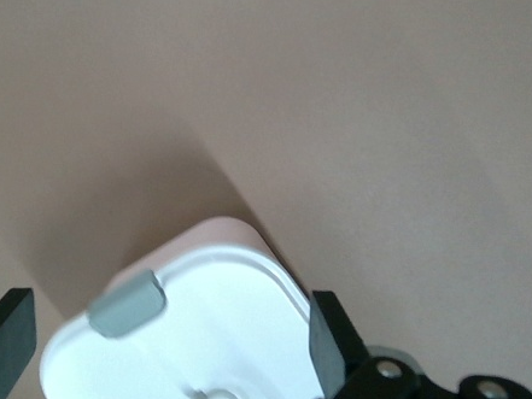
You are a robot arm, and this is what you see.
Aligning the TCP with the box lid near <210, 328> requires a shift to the right.
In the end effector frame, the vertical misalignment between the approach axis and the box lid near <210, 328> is 10.7 cm down.
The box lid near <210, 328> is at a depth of 37.3 cm.
